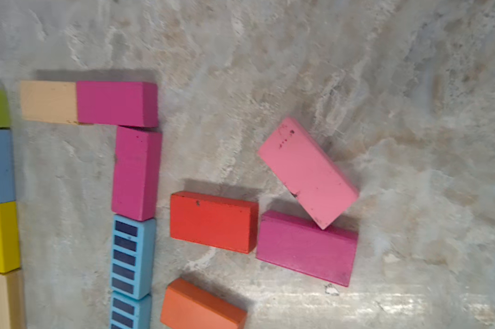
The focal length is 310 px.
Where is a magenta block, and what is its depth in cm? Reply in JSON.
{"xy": [137, 173], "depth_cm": 22.6}
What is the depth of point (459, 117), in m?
0.173
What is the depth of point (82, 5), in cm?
24.1
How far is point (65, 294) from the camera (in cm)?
28.5
